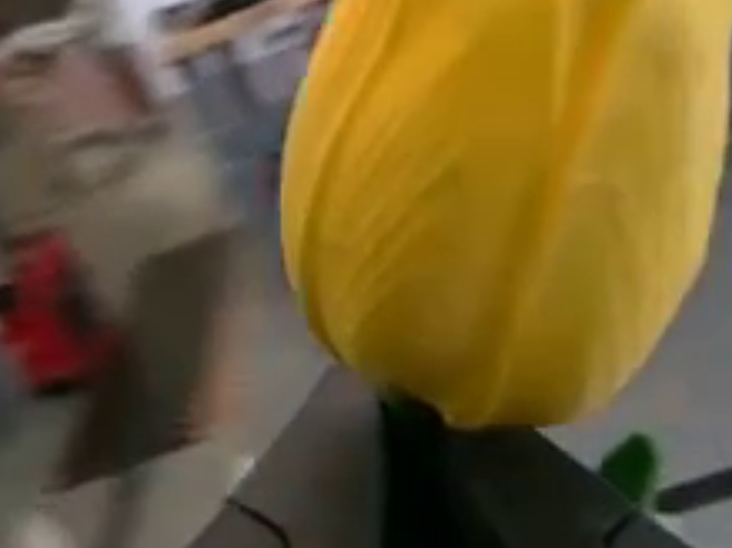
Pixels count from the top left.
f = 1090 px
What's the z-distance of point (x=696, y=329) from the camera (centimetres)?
Approximately 235.7 cm
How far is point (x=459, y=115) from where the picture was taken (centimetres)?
Approximately 8.2 cm
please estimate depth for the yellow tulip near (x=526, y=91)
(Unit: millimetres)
Approximately 81 mm
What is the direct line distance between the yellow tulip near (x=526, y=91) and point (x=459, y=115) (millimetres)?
Approximately 5 mm
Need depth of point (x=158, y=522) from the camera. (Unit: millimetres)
Approximately 2403 mm
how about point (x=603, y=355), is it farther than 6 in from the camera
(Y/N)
N
